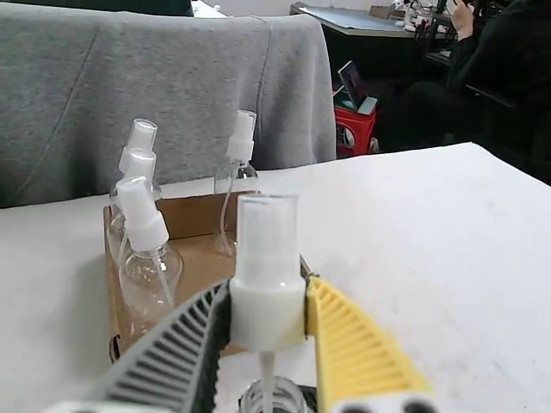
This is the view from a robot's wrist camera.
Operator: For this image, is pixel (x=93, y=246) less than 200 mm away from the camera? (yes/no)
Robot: no
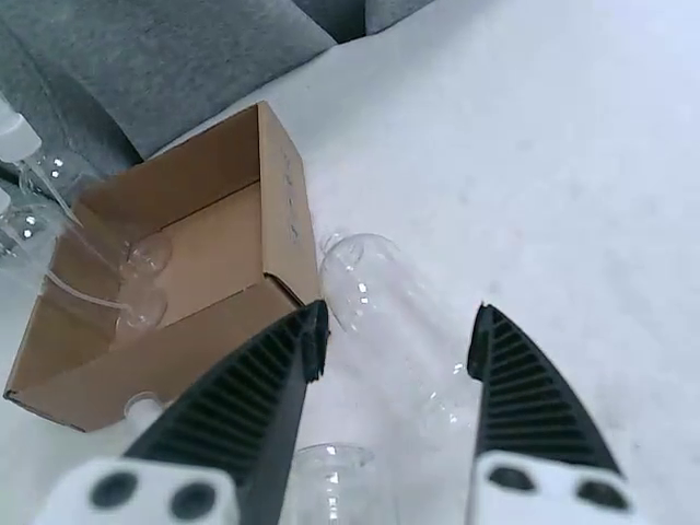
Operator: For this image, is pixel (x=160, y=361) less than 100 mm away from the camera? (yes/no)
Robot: no
